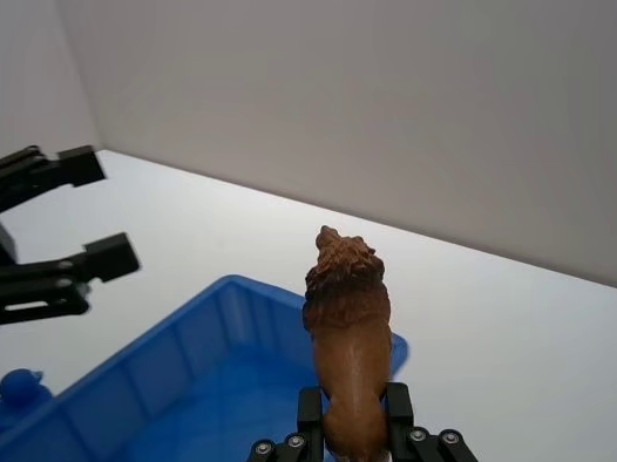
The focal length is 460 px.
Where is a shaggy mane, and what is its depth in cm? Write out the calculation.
Location: (345, 276)
Endpoints: (306, 279), (383, 270)
Size in the image = √((383 - 306)² + (279 - 270)²) = 78 px
Real size ≈ 2.9 cm
Depth = focal length × real size / size in the image = 460 × 2.9 / 78 = 17.1 cm
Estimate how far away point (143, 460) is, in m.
0.334
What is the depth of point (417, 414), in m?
0.365
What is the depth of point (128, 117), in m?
0.788
